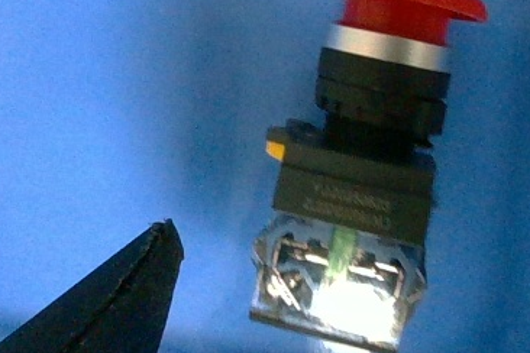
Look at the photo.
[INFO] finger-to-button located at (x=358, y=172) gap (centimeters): 2
